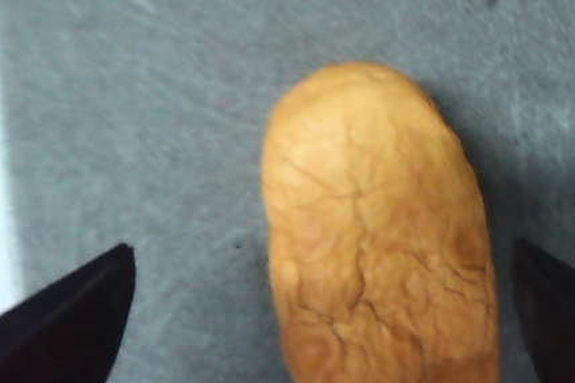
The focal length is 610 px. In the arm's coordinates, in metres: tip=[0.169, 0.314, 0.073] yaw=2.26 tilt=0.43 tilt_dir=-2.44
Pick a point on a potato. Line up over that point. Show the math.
Potato: pixel (381, 267)
Where the gripper would land: (326, 254)
Gap right in the image: about 0.012 m
Gap up in the image: about -0.002 m
Image right, in the arm's axes = (cos(yaw), sin(yaw)) = (cos(2.26), sin(2.26)) = (-0.636, 0.772)
Image up, in the arm's axes = (-sin(yaw), cos(yaw)) = (-0.772, -0.636)
Move = gap right * image right + gap up * image up = 0.012 * (-0.636, 0.772) + (-0.002) * (-0.772, -0.636) = (-0.006, 0.011) m
Target = tip + move = (0.169, 0.314) + (-0.006, 0.011) = (0.163, 0.325) m
Distance to move = sqrt((-0.006)^2 + 0.011^2) = 0.013 m
Lined up already (within 0.02 m)? 0.013 < 0.02, so yes
